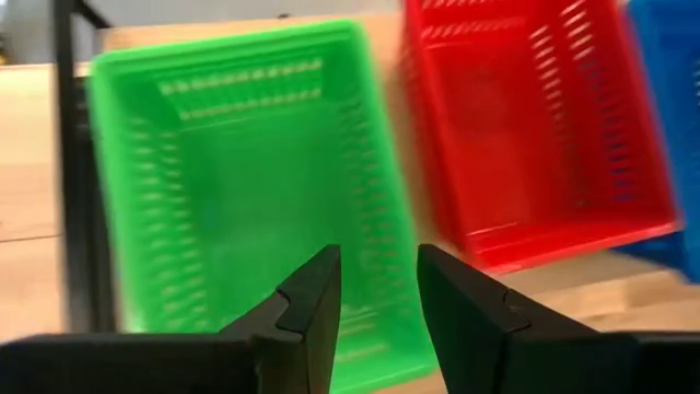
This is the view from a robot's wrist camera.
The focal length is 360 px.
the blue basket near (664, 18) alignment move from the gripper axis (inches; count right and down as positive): [+6.6, -3.3]
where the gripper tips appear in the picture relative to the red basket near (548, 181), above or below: below
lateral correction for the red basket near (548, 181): right
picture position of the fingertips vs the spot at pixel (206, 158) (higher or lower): lower
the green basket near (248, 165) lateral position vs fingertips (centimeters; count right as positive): -7.3
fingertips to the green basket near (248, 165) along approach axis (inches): 4.3
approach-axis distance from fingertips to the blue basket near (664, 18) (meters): 0.129
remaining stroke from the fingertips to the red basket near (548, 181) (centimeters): 13.0
